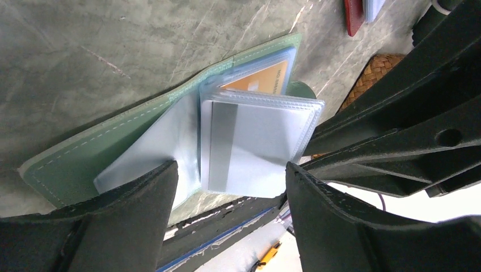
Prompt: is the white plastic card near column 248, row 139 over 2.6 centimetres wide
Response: yes

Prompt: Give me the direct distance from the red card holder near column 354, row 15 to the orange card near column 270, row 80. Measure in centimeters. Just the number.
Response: 10.1

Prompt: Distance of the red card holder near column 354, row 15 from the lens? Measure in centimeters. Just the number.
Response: 19.4

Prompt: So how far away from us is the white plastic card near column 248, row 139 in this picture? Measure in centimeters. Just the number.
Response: 14.1

